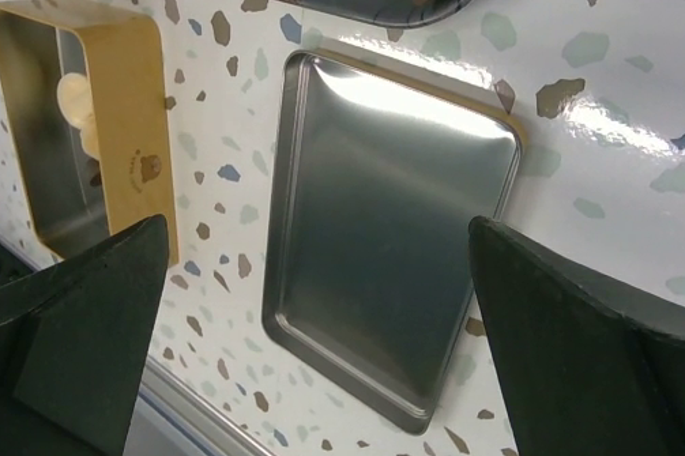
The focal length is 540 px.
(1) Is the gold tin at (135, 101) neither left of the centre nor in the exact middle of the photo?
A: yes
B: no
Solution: B: no
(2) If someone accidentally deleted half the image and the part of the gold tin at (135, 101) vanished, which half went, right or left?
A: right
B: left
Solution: B: left
